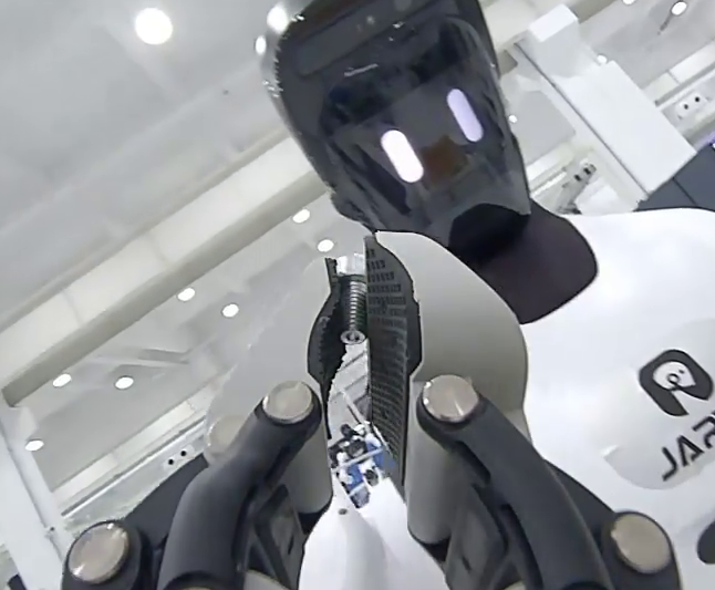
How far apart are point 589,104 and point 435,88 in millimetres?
4572

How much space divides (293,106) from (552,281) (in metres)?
0.20

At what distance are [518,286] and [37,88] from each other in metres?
3.75

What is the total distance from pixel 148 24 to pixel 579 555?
152.84 inches

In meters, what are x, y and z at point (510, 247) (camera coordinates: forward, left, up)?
(0.387, -0.108, 0.034)

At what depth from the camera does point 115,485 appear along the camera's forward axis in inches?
239.59

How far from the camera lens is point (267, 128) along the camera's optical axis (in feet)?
14.84

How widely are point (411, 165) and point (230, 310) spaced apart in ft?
20.23

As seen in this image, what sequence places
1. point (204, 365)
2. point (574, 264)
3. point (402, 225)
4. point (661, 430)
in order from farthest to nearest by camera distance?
point (204, 365), point (402, 225), point (574, 264), point (661, 430)

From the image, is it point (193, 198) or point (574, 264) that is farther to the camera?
point (193, 198)

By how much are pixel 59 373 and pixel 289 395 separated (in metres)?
5.57

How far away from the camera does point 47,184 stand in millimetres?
3902

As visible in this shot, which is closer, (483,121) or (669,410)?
(669,410)

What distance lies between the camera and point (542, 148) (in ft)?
17.25

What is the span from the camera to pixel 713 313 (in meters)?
0.27

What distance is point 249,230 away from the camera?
4628 millimetres

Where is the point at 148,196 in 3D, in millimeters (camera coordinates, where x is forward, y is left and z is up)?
(4481, 1774, 809)

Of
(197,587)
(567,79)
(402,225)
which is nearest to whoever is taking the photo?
(197,587)

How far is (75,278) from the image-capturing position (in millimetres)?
4731

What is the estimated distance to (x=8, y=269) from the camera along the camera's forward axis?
170.27 inches

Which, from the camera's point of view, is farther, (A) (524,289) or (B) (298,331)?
(A) (524,289)

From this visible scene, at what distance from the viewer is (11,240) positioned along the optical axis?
4115 millimetres

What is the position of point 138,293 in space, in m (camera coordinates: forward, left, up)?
(4.610, 1.890, 0.005)
